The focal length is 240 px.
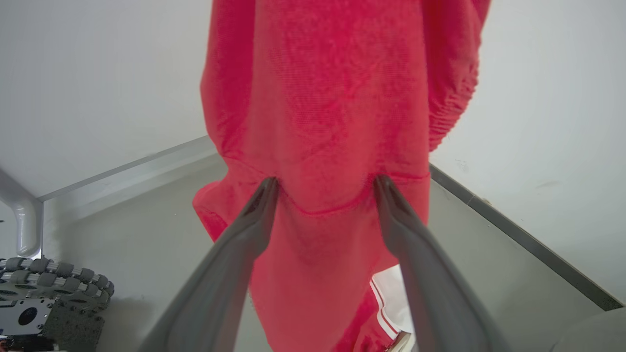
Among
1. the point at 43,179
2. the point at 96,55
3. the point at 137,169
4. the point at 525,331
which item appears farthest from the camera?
the point at 137,169

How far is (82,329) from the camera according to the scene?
372 mm

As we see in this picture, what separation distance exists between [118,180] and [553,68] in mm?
1097

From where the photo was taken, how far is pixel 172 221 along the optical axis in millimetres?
606

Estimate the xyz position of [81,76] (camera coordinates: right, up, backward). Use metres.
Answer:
(-0.519, 0.221, -0.519)

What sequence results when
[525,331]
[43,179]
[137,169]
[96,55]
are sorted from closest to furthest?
[525,331] → [96,55] → [43,179] → [137,169]

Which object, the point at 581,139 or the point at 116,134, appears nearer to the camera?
the point at 581,139

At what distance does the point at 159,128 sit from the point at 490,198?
0.964 meters

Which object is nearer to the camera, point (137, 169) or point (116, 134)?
point (116, 134)

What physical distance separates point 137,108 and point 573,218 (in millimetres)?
1100

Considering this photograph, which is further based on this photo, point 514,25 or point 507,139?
point 507,139

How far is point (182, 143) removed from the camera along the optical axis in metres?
0.772

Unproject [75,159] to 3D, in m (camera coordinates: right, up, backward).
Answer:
(-0.627, 0.039, -0.613)

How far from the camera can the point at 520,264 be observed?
0.537 meters

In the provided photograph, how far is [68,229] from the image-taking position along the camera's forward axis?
574 millimetres

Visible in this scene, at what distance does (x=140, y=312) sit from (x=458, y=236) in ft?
2.514

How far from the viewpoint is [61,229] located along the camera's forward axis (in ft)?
1.880

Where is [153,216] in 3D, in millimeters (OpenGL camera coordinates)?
(-421, -111, -630)

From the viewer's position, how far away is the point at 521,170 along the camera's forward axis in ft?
1.863

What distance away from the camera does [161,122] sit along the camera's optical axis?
2.273ft

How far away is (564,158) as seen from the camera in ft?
1.618

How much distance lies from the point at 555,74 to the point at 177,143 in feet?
3.176

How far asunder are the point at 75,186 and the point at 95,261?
26.6 centimetres
